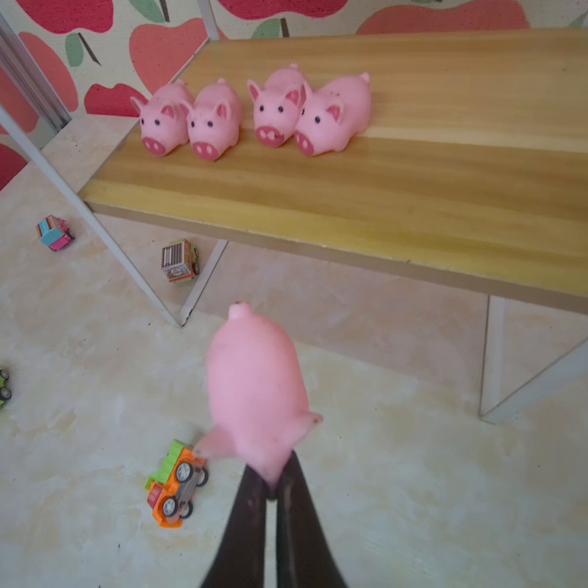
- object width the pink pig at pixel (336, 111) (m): 0.039
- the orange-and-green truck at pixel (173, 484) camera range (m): 0.240
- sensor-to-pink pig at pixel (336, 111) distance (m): 0.169
